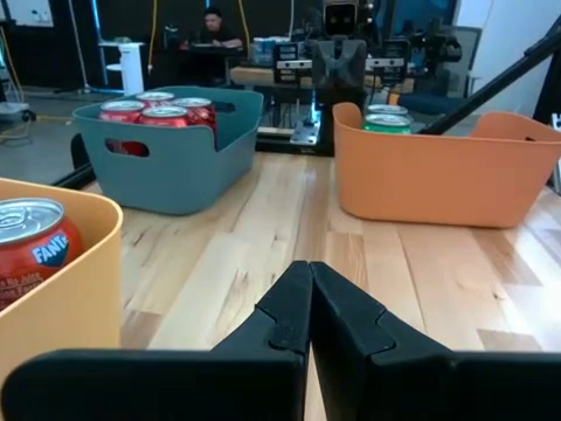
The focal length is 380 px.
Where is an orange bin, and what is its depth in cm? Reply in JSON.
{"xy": [451, 180], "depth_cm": 46.1}
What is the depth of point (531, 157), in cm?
44.0
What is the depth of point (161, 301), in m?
0.336
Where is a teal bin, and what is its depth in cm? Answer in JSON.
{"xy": [173, 181], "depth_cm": 45.7}
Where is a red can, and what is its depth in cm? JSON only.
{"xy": [160, 116], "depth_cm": 46.2}
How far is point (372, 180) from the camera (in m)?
0.467
